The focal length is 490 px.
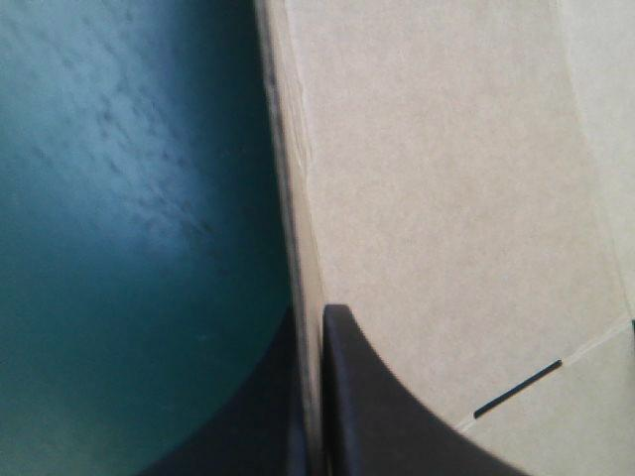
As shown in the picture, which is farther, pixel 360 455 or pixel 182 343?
pixel 182 343

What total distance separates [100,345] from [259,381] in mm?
142

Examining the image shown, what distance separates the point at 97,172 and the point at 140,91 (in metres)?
0.039

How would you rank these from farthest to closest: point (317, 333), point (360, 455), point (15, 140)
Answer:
point (15, 140) > point (317, 333) > point (360, 455)

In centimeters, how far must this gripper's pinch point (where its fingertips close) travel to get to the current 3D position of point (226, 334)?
10.3

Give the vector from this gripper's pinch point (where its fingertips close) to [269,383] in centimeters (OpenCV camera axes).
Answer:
(-0.9, -0.3, -3.7)

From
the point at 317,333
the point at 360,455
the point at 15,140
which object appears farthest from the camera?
the point at 15,140

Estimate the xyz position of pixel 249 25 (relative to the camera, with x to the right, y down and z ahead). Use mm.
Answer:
(-29, -87, 227)

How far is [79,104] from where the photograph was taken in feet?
0.672

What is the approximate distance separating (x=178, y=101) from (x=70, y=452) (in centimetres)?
15.0

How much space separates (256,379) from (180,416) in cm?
14.1

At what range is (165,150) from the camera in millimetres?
213

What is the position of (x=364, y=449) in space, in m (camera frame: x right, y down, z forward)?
(0.006, 0.030, 0.063)

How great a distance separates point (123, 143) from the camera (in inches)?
8.20

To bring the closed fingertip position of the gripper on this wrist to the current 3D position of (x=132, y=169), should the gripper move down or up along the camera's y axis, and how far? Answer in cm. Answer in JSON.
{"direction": "up", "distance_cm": 5.0}

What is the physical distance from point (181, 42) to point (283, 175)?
74mm

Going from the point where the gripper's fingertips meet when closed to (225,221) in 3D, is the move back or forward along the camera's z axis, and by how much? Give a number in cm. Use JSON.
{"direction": "forward", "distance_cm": 9.7}

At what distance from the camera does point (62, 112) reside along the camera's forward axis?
203 mm

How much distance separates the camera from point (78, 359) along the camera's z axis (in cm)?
19.8

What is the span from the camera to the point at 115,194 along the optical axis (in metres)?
0.206

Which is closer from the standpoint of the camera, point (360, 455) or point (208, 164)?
point (360, 455)

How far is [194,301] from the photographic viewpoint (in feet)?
0.692

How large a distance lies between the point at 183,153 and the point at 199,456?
0.168 meters

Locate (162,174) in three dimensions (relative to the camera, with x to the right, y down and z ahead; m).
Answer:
(-0.065, -0.017, 0.211)

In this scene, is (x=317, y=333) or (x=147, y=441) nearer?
(x=317, y=333)

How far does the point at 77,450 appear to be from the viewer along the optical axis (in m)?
0.196

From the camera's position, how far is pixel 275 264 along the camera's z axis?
0.724 feet
